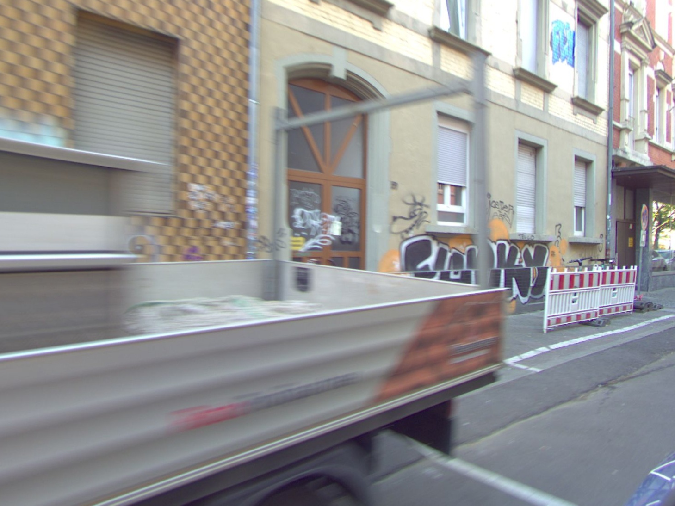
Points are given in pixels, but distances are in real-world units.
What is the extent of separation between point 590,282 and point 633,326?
1156mm

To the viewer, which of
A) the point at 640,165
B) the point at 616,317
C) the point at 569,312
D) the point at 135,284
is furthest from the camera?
the point at 640,165

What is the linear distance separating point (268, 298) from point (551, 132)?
9.88 m

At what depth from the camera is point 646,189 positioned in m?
16.5

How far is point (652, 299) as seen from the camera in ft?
45.1

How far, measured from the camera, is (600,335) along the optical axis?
8154 millimetres

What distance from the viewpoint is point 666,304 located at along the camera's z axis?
12.2 metres

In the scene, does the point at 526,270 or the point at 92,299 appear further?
the point at 526,270

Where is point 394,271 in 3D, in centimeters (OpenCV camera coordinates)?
(36, 12, 308)

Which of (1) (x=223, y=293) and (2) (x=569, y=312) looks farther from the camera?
(2) (x=569, y=312)

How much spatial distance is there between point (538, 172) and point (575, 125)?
199 cm

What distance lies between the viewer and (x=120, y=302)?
3.07 m

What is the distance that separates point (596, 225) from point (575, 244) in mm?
1453

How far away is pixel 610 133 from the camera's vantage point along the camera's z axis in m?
13.8

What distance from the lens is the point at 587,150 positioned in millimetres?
12814

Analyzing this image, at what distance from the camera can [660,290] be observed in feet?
53.2

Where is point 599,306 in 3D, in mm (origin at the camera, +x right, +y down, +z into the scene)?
(5035, 1000, 9460)

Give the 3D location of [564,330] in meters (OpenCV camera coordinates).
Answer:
(3.85, 1.27, 8.31)

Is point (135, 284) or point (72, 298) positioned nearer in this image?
point (72, 298)

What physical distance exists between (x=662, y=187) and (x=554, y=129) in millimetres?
8147

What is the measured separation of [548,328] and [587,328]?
111 cm

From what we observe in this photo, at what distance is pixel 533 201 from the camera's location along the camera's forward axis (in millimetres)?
11339

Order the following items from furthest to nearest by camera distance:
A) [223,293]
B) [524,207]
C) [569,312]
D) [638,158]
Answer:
[638,158] → [524,207] → [569,312] → [223,293]
